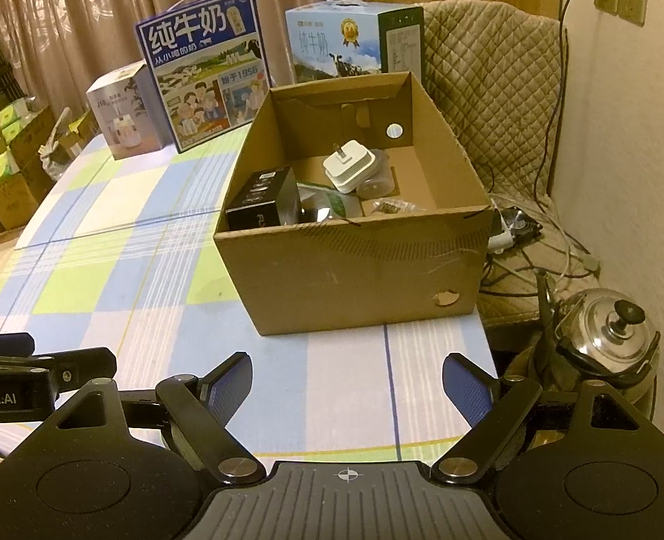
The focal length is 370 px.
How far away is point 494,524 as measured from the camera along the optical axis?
0.042 m

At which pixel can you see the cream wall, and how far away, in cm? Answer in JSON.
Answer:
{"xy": [659, 173], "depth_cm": 47.4}

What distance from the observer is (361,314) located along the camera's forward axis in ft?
1.096

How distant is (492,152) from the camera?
0.848 metres

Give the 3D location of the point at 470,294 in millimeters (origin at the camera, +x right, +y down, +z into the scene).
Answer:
(123, 22, 317)

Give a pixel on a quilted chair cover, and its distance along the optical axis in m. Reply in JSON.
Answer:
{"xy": [489, 88], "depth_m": 0.747}

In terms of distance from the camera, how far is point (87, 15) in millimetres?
1182

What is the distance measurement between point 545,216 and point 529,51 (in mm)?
424

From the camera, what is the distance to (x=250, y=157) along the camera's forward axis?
0.389 m

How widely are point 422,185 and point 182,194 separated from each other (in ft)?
1.218

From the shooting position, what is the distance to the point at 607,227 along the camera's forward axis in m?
0.680

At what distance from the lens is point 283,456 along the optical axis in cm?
27.6

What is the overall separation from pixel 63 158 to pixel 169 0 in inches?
31.78

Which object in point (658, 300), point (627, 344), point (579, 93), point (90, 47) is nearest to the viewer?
point (627, 344)

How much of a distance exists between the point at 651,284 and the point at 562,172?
419 millimetres

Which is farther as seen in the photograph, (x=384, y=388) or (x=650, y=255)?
(x=650, y=255)

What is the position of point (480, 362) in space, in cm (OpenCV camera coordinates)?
(13.0, 8.1, 30.5)

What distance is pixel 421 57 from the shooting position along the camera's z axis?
62.1 centimetres

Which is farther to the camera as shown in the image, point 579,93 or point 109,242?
point 579,93
